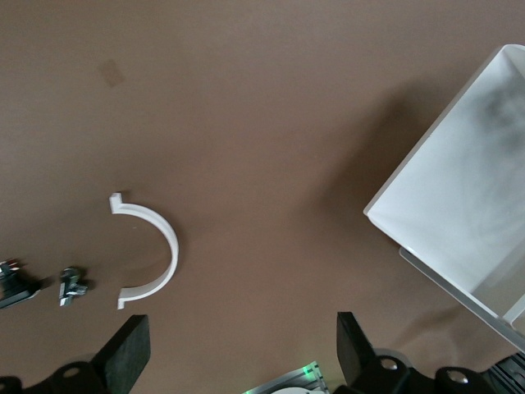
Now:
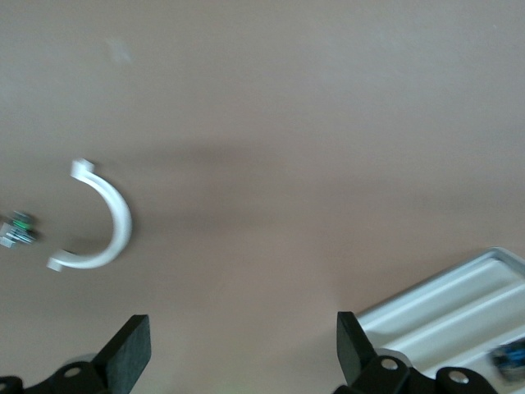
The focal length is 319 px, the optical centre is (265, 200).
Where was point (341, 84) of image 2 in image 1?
[334, 34]
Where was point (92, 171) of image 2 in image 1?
[124, 201]
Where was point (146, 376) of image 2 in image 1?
[236, 369]
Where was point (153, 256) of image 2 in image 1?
[209, 258]
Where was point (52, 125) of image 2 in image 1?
[68, 170]
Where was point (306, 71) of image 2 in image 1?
[298, 31]
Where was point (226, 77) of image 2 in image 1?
[226, 62]
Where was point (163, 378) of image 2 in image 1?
[253, 365]
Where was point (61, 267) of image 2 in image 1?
[125, 303]
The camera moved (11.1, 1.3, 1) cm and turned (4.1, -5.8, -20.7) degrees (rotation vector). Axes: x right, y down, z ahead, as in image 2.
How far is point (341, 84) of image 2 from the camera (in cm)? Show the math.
In image 1: (334, 34)
Lens distortion: small
With the camera's turn undone = (334, 34) rotated by (-4.1, 5.8, 20.7) degrees = (416, 97)
Shift in x = 416 - 341 = 75 px
Pixels from centre = 416 - 265 = 151 px
Depth = (focal length · move right - pixels from centre · move ahead) / shift = (319 · 11.1 - 151 · 1) / 75 = (3540.9 - 151) / 75 = 3389.9 / 75 = 45.2 cm
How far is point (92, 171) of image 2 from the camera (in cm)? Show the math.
In image 1: (124, 201)
Lens distortion: small
With the camera's turn undone = (124, 201) rotated by (-4.1, 5.8, 20.7) degrees = (165, 181)
Shift in x = 165 - 92 = 73 px
Pixels from centre = 165 - 265 = -100 px
Depth = (focal length · move right - pixels from centre · move ahead) / shift = (319 · 11.1 - (-100) · 1) / 73 = (3540.9 - (-100)) / 73 = 3640.9 / 73 = 49.9 cm
